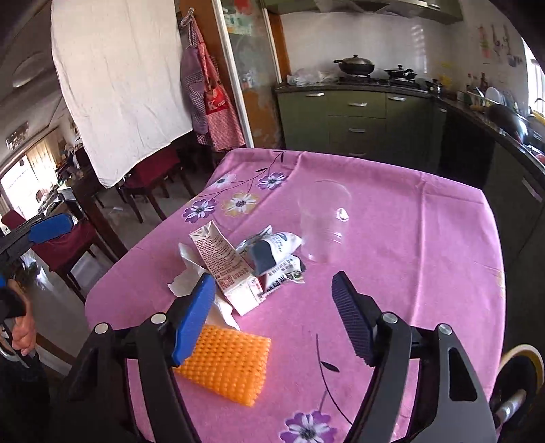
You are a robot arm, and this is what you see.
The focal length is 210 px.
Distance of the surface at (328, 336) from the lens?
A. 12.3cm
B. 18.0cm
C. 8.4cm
B
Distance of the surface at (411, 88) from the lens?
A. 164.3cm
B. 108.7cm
B
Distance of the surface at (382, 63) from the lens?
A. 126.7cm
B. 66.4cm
A
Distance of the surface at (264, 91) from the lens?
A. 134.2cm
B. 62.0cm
A
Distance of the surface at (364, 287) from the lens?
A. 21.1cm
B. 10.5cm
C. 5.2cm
A
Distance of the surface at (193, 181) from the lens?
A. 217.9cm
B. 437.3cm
A
